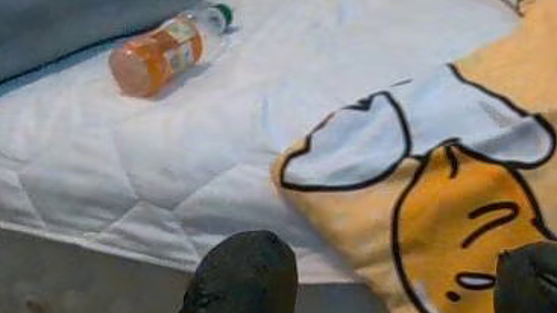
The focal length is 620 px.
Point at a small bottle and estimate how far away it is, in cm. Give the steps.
Location: (187, 40)
Endpoints: (161, 25), (187, 68)
Size in the image = √((187 - 161)² + (68 - 25)²) = 50 px
Physical size ≈ 4.9 cm
Depth = focal length × physical size / size in the image = 620 × 4.9 / 50 = 60.8 cm
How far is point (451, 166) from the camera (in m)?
0.46
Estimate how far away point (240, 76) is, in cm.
62.4
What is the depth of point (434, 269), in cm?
44.6
